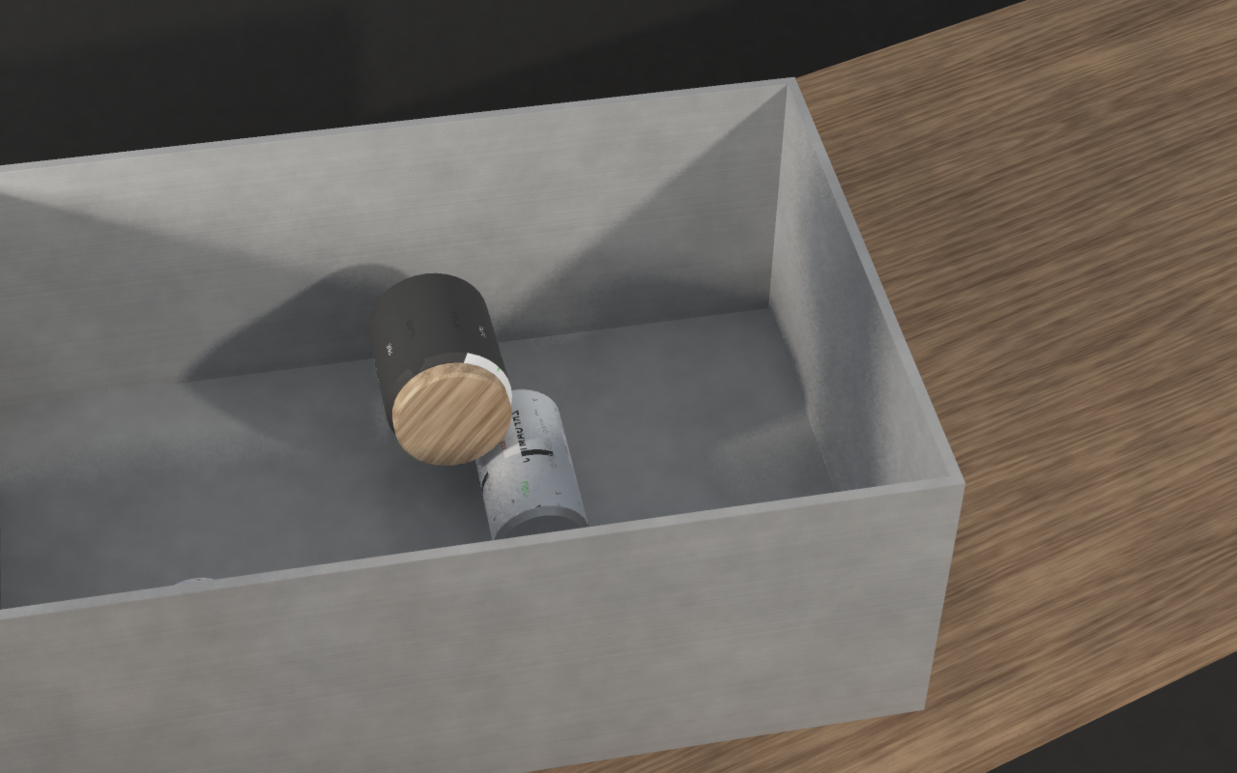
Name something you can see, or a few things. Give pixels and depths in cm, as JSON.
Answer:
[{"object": "jar", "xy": [440, 369], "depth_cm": 150.7}]

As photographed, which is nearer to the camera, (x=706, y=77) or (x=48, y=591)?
(x=48, y=591)

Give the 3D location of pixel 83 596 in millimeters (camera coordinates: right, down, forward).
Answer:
(-365, 143, 1539)

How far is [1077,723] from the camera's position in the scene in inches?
59.31

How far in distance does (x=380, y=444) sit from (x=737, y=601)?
0.381 meters

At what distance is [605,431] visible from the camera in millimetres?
1657

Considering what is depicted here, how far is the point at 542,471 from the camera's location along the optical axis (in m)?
1.539

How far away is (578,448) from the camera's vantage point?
1.645 metres

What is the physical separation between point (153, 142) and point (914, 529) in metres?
0.990

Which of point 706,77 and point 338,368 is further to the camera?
point 706,77

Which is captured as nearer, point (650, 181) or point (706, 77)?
point (650, 181)

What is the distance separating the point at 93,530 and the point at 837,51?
3.817 ft

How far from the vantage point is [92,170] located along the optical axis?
153.3 centimetres

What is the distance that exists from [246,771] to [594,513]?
13.16 inches

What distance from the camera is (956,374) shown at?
1.710 metres

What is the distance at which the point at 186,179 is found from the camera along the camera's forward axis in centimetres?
155.4

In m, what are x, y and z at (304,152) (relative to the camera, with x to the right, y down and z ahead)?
(-0.217, -0.162, 1.558)

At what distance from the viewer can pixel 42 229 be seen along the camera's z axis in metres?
1.560
